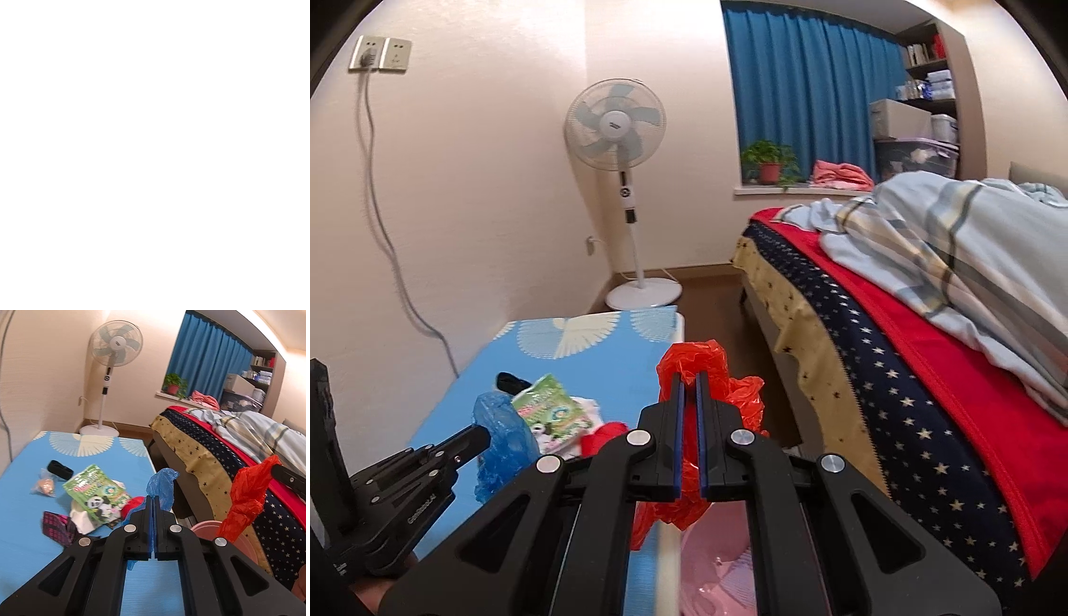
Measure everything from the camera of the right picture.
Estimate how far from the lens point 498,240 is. The distance from the camera to point 498,240 is 63.4 cm.
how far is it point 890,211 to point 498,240 Point 498,240 lies at a distance from point 890,211 of about 89.7 cm.
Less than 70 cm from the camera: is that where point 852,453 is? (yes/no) Yes.
